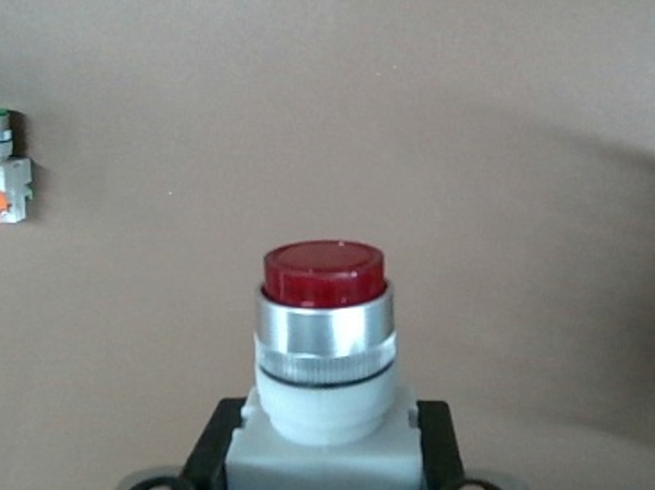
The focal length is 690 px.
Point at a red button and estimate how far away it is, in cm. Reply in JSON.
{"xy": [327, 275], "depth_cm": 12.7}
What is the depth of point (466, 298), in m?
0.411
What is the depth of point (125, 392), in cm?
43.4
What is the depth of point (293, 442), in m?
0.133
